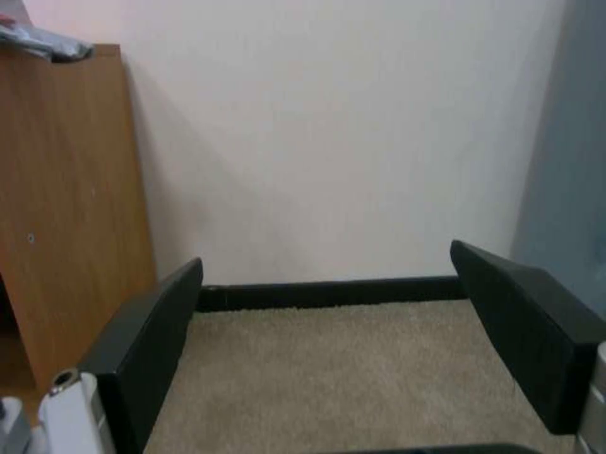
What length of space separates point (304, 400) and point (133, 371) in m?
0.547

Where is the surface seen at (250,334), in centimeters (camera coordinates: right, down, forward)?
(-11.7, 17.9, 69.7)

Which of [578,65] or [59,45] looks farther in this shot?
[578,65]

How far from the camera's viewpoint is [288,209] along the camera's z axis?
2.261ft

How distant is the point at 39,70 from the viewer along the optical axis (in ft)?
1.191

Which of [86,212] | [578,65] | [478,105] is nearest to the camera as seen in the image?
[86,212]

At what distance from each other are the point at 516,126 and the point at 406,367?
462mm

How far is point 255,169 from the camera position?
653 mm

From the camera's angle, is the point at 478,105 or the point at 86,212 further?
the point at 478,105

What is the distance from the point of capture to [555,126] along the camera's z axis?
22.90 inches

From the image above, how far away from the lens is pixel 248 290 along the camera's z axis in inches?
29.43

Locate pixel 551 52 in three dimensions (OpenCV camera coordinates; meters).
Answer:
(0.505, -0.270, 0.615)

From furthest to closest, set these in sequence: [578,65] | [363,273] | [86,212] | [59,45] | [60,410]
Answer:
[363,273]
[578,65]
[86,212]
[59,45]
[60,410]

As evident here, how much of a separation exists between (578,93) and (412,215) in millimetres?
334

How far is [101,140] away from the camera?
1.592 feet

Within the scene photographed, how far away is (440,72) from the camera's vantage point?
616 mm

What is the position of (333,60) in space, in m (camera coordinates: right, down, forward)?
(0.060, -0.246, 0.594)

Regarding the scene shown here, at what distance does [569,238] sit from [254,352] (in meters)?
0.635

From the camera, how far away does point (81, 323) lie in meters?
0.440

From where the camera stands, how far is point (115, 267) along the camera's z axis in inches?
20.74

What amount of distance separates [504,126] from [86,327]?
0.838 m

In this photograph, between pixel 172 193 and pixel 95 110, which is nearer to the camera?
pixel 95 110

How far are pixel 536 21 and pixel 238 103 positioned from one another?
0.599 m
